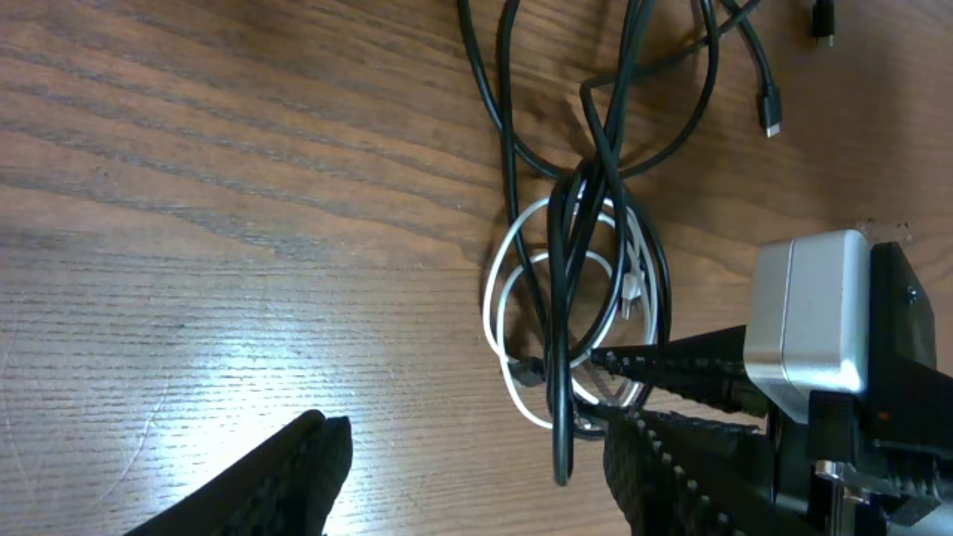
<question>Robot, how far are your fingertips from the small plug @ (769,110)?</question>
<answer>11.0 inches</answer>
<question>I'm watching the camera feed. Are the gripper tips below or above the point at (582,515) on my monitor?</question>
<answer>above</answer>
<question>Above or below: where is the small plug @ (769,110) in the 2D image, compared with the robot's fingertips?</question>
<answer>above</answer>
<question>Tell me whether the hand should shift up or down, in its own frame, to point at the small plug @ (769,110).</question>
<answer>up</answer>
